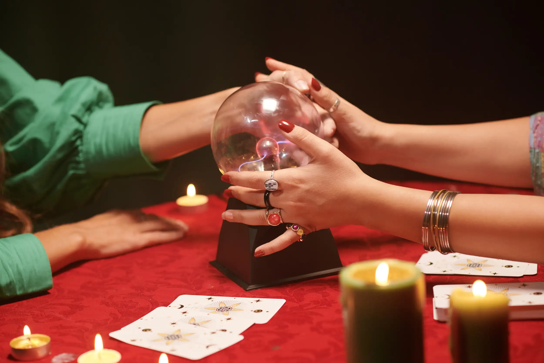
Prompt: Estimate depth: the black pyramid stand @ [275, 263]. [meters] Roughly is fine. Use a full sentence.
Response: The range from the camera to the black pyramid stand @ [275, 263] is 0.96 meters.

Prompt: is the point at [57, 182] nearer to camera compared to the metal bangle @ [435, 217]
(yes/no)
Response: No.

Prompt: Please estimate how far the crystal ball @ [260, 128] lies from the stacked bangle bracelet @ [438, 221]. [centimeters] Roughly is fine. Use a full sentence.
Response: The segment joining the crystal ball @ [260, 128] and the stacked bangle bracelet @ [438, 221] has a length of 24 centimeters.

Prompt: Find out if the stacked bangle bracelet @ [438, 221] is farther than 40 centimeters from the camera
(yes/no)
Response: Yes.

